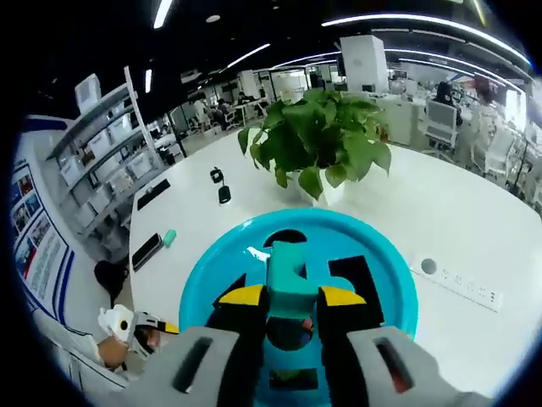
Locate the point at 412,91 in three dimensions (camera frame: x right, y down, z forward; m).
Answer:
(3.111, -2.804, 2.817)

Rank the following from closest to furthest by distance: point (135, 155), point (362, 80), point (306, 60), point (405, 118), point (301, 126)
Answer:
1. point (301, 126)
2. point (135, 155)
3. point (405, 118)
4. point (362, 80)
5. point (306, 60)

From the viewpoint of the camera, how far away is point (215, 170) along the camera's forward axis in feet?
2.81

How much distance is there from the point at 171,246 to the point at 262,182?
1.314 ft

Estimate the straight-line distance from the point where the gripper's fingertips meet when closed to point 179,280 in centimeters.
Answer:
41.1

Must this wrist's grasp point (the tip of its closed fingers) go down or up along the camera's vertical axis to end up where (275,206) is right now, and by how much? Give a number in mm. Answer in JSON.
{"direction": "up", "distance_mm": 56}

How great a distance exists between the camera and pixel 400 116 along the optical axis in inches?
80.43

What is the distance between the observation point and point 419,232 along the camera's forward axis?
0.34 metres

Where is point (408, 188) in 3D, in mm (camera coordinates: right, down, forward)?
(391, -57, 462)

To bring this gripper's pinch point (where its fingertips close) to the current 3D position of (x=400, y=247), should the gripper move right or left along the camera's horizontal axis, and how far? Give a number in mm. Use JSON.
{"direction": "right", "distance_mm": 246}

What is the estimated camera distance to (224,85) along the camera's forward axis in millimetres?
4473

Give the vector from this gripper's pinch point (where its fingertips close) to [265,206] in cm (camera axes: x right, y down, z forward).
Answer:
(-7.0, -5.6, 41.5)

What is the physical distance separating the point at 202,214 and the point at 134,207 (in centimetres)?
74.4

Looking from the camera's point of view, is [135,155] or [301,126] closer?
[301,126]

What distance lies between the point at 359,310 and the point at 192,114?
246.64 inches

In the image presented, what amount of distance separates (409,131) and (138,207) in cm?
331.4

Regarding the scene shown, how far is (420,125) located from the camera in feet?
6.12

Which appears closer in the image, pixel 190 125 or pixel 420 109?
pixel 420 109

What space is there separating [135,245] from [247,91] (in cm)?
549.4

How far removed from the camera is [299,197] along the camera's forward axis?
1.774 ft

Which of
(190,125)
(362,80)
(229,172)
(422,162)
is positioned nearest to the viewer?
(422,162)

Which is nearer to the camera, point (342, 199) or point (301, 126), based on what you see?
point (301, 126)

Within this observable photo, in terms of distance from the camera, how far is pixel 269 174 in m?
0.69

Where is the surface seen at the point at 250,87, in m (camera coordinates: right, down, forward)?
(-1.063, -3.652, 4.510)

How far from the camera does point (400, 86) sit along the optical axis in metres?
3.00

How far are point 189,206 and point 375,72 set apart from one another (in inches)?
197.94

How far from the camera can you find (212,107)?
4.76 meters
